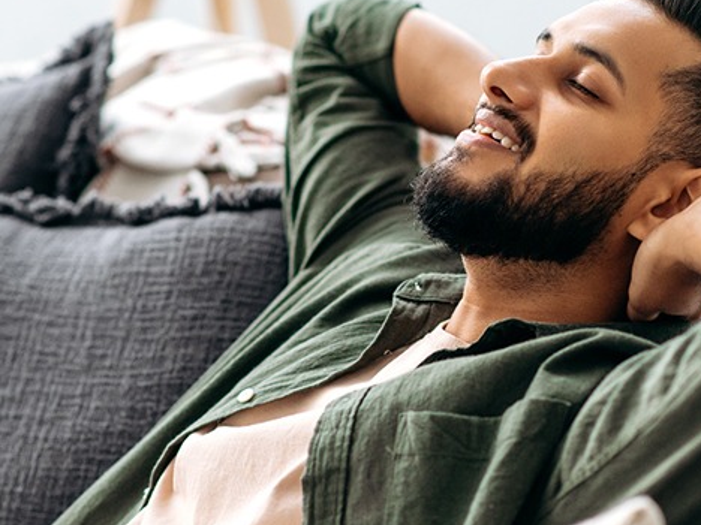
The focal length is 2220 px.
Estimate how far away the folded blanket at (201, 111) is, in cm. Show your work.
Opposite edges: (100, 111), (286, 111)
Physical span ≈ 16.4 cm
Apparent span = 286 - 100 = 186 px
Distance = focal length × physical span / apparent span = 2220 × 16.4 / 186 = 195.7 cm
